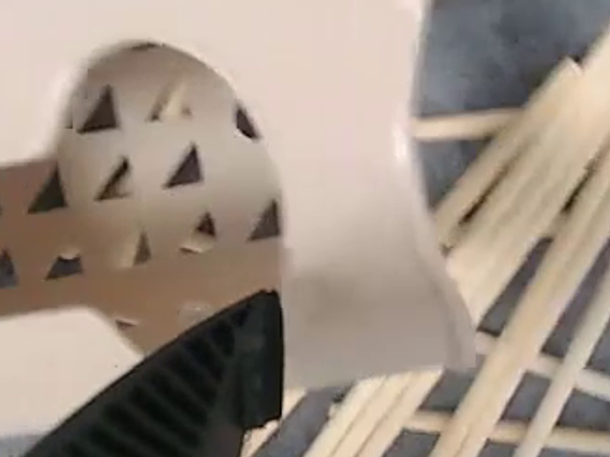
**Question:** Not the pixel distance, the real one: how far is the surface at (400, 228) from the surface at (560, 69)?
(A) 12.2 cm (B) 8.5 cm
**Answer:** (B)

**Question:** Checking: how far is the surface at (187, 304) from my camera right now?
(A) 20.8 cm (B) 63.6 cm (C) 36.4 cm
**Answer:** (A)

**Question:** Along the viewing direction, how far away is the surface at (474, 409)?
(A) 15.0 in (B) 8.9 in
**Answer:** (B)

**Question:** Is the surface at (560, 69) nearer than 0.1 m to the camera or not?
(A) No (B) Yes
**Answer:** (A)

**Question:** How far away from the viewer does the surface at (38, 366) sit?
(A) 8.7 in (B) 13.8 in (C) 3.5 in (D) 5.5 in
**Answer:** (D)

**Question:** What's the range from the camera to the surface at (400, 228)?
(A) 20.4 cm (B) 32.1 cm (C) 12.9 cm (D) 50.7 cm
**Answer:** (C)

